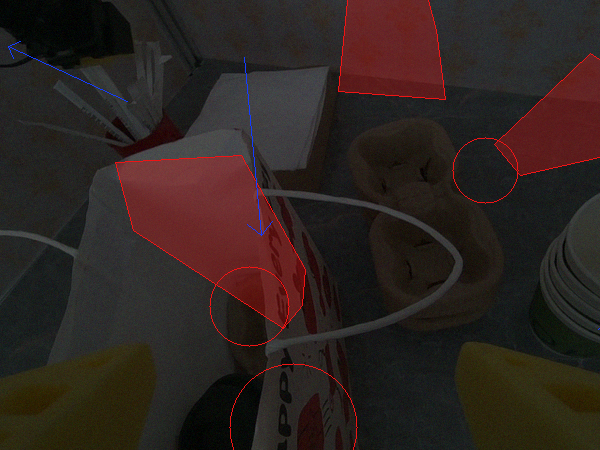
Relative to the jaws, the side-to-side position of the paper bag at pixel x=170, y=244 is one hundred thirteen millimetres left.
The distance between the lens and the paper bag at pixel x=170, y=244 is three hundred nine millimetres.
